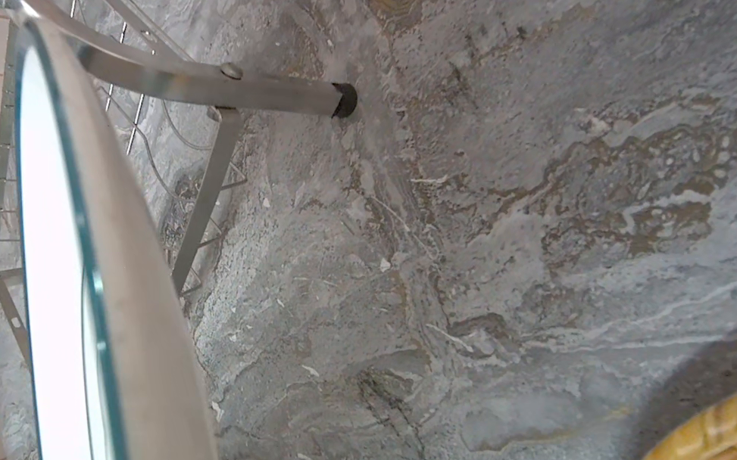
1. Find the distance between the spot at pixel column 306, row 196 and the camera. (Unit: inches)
11.7 in.
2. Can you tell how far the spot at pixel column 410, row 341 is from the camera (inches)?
10.5 in.
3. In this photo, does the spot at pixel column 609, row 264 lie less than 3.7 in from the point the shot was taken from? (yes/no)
No.
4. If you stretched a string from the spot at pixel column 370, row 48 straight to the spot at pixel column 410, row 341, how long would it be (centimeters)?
13.7 cm.
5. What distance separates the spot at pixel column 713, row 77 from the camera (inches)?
8.0 in.
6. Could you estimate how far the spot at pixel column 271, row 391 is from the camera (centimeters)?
32.5 cm.
